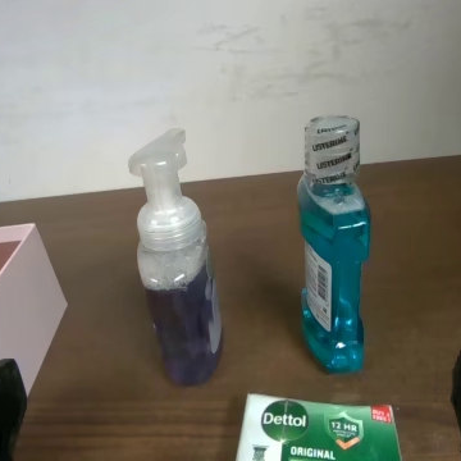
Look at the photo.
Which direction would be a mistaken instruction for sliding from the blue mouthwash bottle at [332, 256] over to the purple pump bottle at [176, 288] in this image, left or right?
Right
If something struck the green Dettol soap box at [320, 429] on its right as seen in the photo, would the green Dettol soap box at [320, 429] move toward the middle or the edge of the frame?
The middle
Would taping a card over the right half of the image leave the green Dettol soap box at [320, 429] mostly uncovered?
No
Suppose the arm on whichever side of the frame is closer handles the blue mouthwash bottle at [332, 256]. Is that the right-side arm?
Yes
